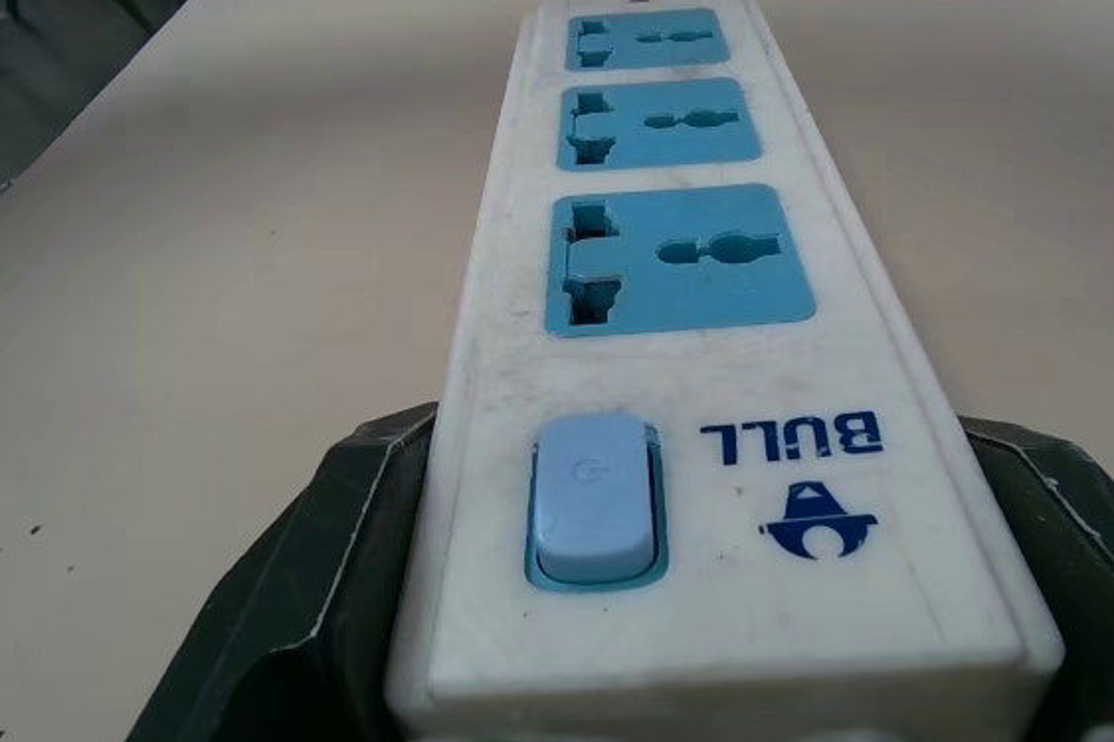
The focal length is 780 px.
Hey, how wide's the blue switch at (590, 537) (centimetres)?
Width-wise, the blue switch at (590, 537) comes in at 1.1 centimetres.
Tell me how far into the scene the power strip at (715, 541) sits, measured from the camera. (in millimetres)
The range from the camera to the power strip at (715, 541) is 69 millimetres.
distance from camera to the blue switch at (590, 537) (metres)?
The camera is separated from the blue switch at (590, 537) by 0.067 metres.
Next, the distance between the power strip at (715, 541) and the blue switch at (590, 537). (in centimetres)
The 3D distance between the power strip at (715, 541) and the blue switch at (590, 537) comes to 1.1 centimetres.
